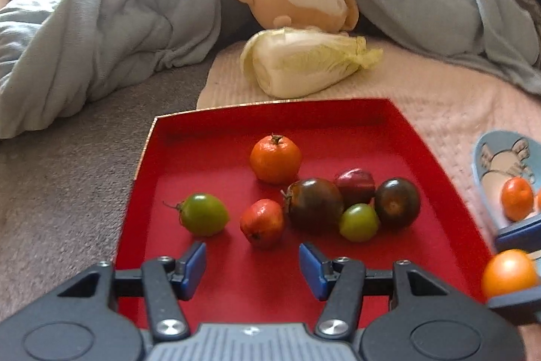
Is the small red fruit at column 262, row 221's width under 2 inches? Answer yes or no.
yes
So which is further, the red tray or the small red fruit at column 262, row 221?
red tray
Which one is less deep in the scene, the reddish-purple fruit at column 355, row 184 or the grey-blue blanket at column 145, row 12?
reddish-purple fruit
